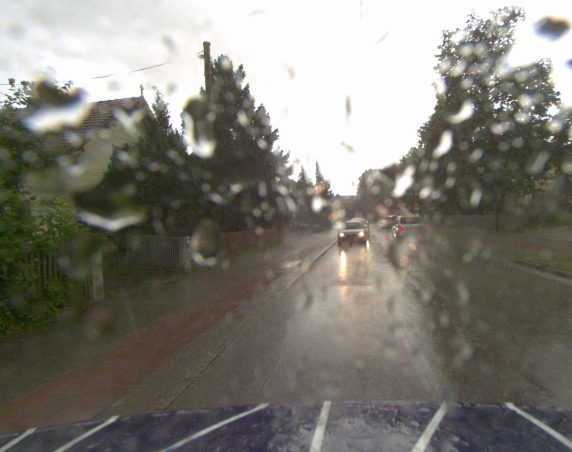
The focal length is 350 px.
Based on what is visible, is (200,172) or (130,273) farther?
(200,172)

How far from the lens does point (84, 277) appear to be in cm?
706

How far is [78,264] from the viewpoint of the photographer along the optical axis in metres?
6.85

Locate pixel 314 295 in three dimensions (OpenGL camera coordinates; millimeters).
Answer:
(688, -1548, -7915)

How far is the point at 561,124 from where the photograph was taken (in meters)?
20.8

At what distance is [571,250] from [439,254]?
15.1 ft

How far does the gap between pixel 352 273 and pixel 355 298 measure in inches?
125

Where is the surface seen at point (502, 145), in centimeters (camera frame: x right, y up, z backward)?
(1580, 584, -2398)

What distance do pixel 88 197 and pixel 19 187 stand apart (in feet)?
31.3

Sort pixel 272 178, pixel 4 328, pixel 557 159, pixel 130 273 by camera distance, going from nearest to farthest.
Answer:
pixel 4 328 < pixel 130 273 < pixel 272 178 < pixel 557 159

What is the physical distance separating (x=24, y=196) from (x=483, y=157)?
26.3 m

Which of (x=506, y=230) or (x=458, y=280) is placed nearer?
(x=458, y=280)

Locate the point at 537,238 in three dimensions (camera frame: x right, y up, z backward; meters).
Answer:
(12.38, -0.61, -15.99)

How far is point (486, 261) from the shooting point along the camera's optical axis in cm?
1149

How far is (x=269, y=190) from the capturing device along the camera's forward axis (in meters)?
20.7

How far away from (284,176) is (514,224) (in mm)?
13020

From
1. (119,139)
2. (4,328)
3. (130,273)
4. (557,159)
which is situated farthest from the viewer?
(557,159)

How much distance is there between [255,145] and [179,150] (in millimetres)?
8681

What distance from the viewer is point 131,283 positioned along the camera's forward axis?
10.2 m

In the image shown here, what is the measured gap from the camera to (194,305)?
23.7ft

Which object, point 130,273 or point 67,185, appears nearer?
point 130,273

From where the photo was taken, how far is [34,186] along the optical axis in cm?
610

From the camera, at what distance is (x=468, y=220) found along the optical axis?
2574cm
